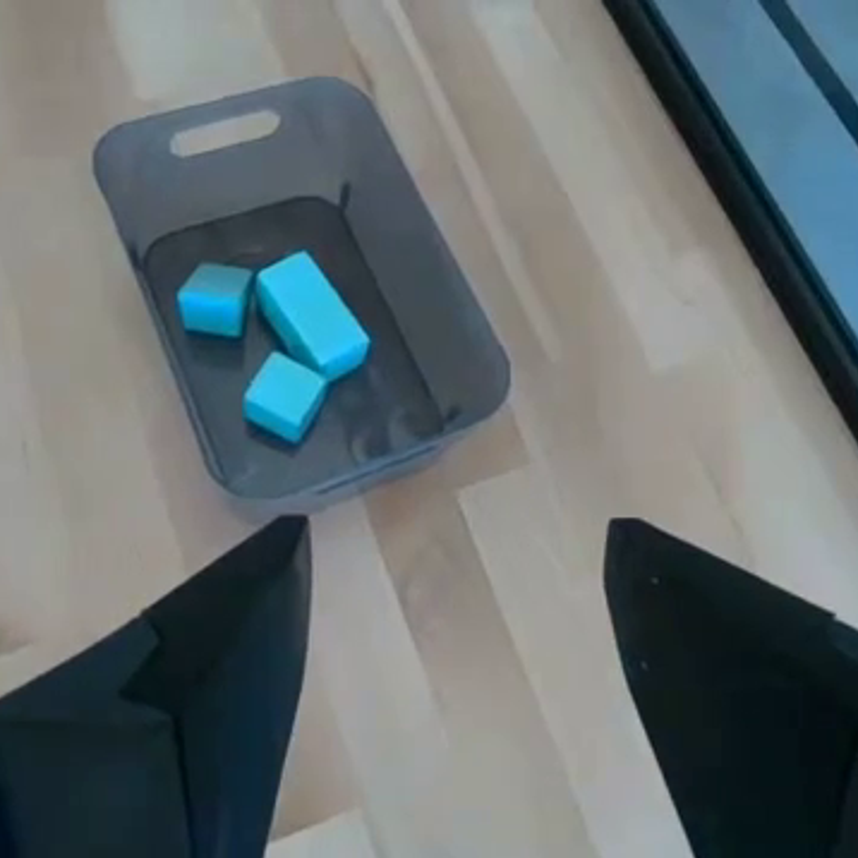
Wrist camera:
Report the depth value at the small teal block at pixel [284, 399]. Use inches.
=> around 15.0 in
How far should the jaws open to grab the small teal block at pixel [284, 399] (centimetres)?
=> around 3.5 cm
